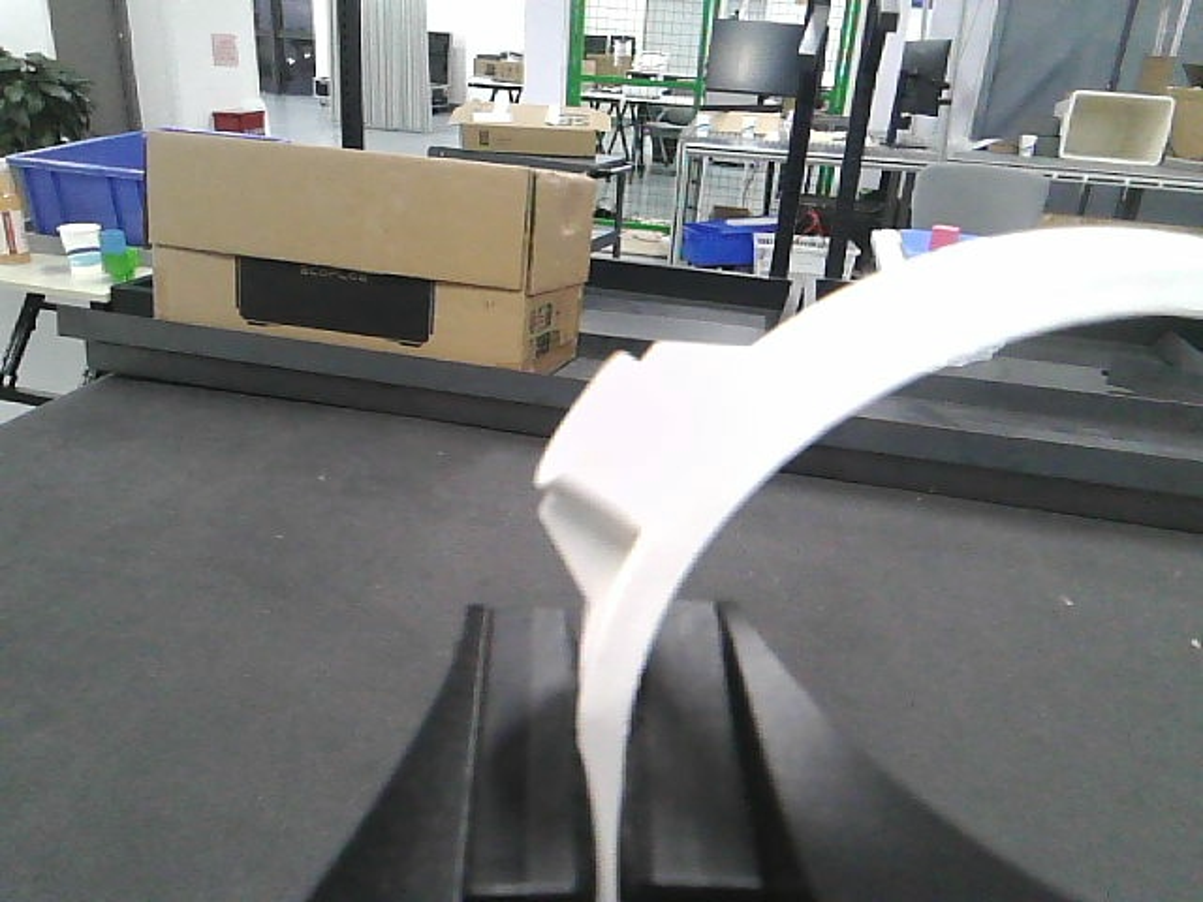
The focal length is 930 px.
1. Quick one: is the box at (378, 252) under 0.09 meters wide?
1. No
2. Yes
1. No
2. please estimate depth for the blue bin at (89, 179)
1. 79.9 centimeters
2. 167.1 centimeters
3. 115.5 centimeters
2. 167.1 centimeters
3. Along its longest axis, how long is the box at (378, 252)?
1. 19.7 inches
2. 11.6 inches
1. 19.7 inches
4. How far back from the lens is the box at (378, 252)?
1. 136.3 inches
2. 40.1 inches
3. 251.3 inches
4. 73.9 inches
2. 40.1 inches
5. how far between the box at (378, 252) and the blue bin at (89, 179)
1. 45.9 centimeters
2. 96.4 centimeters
2. 96.4 centimeters
